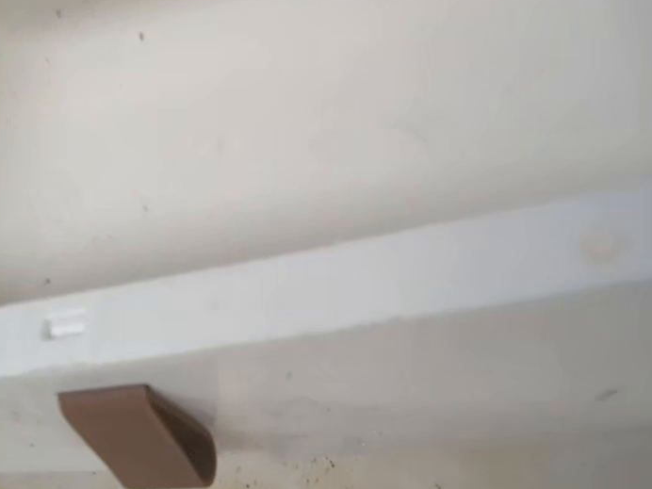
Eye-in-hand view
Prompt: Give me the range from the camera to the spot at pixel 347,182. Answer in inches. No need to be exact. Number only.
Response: 7

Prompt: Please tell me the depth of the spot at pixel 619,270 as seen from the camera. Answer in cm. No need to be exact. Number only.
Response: 10

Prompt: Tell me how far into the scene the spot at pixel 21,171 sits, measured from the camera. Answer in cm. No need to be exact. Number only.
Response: 21

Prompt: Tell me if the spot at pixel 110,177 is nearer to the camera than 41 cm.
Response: Yes.

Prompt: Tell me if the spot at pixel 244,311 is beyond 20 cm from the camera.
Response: No.

